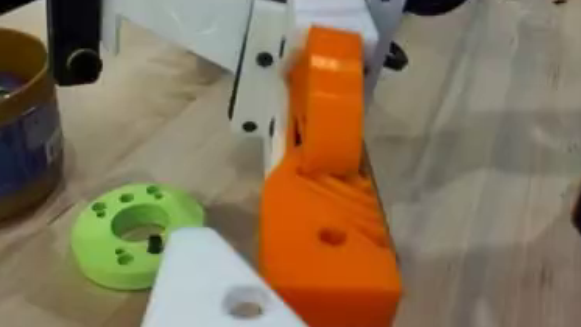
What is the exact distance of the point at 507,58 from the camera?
67.0cm

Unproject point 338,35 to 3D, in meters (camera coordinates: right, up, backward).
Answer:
(0.017, 0.046, -0.202)

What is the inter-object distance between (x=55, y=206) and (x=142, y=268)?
115 millimetres

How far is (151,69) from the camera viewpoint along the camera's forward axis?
0.61 m

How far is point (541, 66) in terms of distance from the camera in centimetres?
65.4

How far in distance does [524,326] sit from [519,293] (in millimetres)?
28

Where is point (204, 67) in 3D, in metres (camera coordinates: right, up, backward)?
(-0.092, 0.104, -0.621)

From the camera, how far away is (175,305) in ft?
0.43

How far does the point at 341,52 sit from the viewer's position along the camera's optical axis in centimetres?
19.6

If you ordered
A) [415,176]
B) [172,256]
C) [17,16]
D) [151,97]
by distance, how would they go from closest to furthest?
1. [172,256]
2. [415,176]
3. [151,97]
4. [17,16]

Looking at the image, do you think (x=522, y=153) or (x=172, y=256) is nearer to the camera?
(x=172, y=256)

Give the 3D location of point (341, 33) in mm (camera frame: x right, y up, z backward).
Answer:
(19, 47, -203)

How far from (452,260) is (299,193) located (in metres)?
0.25

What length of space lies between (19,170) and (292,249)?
297 millimetres

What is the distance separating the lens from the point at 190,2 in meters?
0.29

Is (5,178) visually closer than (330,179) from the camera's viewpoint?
No

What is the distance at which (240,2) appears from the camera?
0.922 feet

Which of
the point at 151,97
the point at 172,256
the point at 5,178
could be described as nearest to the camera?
the point at 172,256

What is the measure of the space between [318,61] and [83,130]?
0.38 m

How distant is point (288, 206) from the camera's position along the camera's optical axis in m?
0.17

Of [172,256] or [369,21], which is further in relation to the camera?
[369,21]

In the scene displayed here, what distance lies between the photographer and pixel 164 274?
139 mm

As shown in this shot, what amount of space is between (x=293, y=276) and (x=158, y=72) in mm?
492
